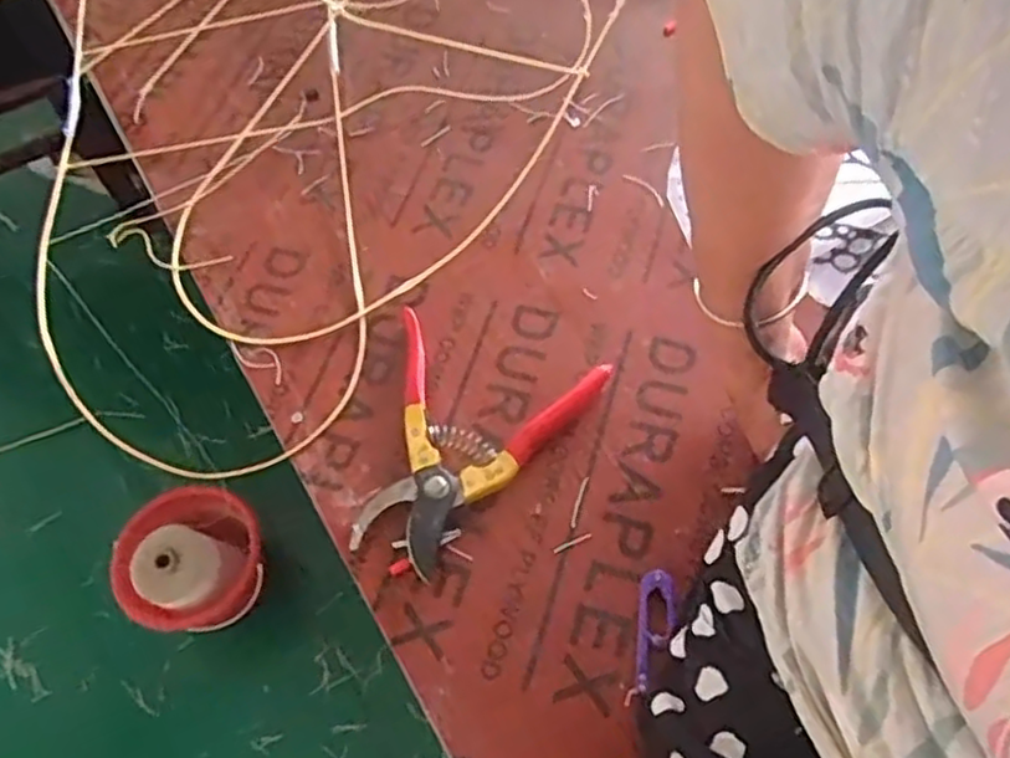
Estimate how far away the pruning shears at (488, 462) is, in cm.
55.2
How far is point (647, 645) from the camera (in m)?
0.483
